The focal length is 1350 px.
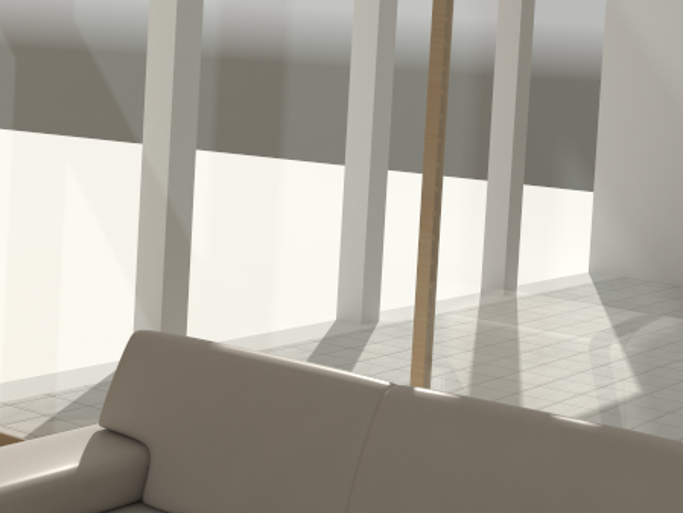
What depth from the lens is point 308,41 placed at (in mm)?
4404

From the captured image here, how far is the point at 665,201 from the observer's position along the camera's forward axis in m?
3.66

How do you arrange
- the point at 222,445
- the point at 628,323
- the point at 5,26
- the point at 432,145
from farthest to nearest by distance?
the point at 5,26 > the point at 432,145 > the point at 628,323 > the point at 222,445

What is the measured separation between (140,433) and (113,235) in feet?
4.89

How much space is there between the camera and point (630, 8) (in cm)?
368

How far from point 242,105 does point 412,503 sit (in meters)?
1.87

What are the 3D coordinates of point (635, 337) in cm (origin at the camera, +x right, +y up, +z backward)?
(82, -22, -375)

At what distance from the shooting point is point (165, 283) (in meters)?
4.87

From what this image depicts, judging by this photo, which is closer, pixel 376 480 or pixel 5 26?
pixel 376 480

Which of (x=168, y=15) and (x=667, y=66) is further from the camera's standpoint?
(x=168, y=15)

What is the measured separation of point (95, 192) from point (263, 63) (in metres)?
0.94

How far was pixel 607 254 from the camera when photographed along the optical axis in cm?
378

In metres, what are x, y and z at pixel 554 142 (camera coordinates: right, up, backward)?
(0.61, 0.33, -3.85)

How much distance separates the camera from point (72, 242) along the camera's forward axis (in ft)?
16.9

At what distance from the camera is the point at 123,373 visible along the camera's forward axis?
376 centimetres

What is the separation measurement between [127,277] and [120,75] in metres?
0.74

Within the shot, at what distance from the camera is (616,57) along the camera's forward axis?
371 cm

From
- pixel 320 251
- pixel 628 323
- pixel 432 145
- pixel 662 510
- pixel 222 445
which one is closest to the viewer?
pixel 662 510

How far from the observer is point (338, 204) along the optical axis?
438 cm

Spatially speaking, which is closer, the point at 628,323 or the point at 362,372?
the point at 628,323

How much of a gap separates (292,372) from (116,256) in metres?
1.72

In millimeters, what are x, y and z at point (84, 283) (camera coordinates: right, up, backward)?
(-957, -98, -5126)

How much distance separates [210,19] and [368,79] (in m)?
0.71
